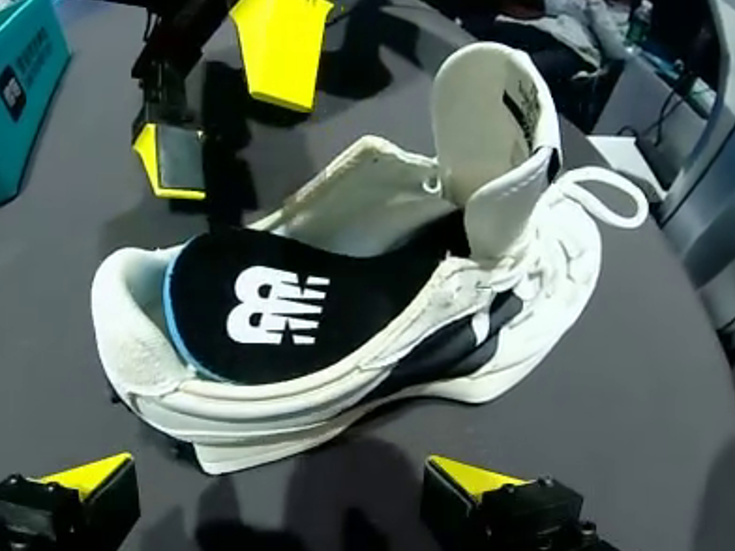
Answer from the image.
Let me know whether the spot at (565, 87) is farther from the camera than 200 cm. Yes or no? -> no
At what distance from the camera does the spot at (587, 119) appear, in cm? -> approximately 149.1 cm
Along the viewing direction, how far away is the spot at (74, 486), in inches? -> approximately 2.4 in
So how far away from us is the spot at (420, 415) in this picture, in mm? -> approximately 210 mm
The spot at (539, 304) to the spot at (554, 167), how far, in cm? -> approximately 10.9 cm
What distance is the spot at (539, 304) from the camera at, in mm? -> approximately 193 mm
